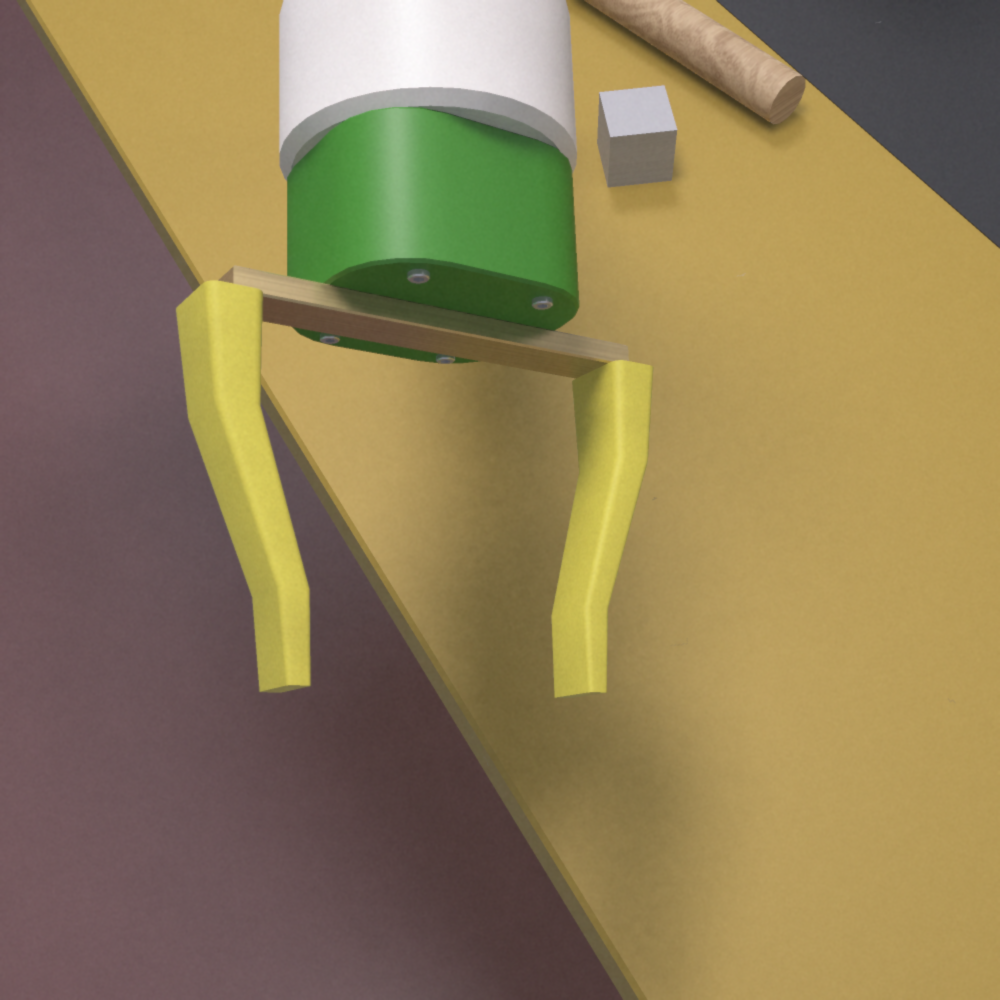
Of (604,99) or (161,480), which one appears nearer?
(604,99)

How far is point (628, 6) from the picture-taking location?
65.3 centimetres

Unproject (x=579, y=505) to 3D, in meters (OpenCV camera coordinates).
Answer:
(0.021, 0.001, 0.345)

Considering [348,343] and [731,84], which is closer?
[348,343]

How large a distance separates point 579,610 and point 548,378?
0.783 ft

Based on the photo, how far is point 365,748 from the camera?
135.5 cm

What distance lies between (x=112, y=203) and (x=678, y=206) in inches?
53.68

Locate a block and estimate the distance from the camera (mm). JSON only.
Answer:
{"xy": [636, 136], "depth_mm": 589}

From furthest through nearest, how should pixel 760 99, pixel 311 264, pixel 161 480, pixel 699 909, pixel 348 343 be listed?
pixel 161 480 > pixel 760 99 > pixel 699 909 > pixel 348 343 > pixel 311 264

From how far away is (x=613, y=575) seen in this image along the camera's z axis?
1.084ft

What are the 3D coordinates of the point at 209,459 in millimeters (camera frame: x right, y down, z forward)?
(-63, -9, 290)

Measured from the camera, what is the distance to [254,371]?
285 millimetres

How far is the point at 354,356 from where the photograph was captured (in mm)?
561

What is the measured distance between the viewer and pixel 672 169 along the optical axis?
23.93 inches

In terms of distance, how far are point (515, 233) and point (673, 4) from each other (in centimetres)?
38.9

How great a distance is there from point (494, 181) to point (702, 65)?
0.367 metres

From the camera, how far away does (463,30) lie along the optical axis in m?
0.304

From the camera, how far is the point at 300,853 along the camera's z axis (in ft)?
4.254
